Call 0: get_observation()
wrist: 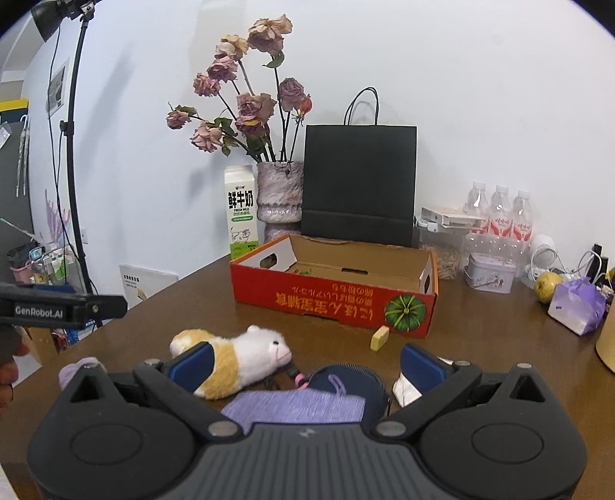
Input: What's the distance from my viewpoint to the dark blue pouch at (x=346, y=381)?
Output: about 0.241 m
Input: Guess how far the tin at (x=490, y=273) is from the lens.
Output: about 0.516 m
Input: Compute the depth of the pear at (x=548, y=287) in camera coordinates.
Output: about 0.433 m
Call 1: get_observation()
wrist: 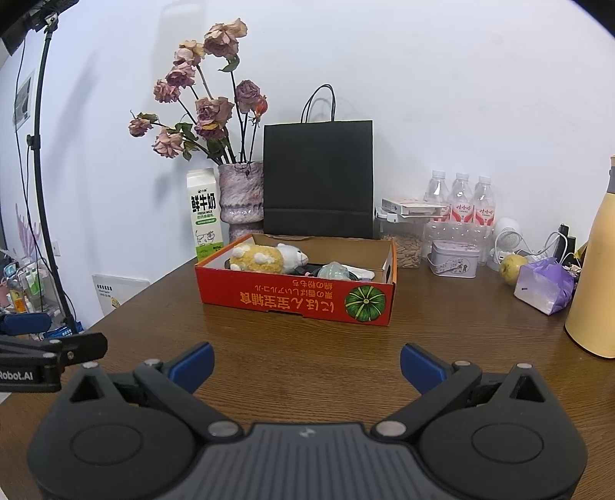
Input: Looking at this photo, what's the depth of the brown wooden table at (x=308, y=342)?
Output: about 0.381 m
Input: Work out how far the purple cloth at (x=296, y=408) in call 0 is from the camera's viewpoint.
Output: about 0.219 m
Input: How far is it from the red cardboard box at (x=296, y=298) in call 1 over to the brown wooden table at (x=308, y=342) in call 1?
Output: about 0.076 m
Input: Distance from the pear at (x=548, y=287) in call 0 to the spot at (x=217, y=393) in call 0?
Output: about 0.616 m
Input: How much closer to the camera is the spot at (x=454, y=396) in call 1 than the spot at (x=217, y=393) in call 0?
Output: 0.191 m
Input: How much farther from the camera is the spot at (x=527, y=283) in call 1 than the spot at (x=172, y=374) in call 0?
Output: 0.345 m
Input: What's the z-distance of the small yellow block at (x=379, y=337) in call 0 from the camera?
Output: about 0.353 m
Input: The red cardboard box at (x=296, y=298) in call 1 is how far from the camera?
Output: about 0.429 m
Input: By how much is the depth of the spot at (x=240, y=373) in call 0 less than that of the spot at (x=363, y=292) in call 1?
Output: 0.126 m
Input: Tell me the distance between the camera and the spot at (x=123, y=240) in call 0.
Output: about 1.087 m
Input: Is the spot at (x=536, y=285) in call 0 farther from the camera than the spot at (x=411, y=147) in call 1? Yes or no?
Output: no
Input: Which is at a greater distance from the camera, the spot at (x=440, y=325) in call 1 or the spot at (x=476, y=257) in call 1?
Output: the spot at (x=476, y=257) in call 1
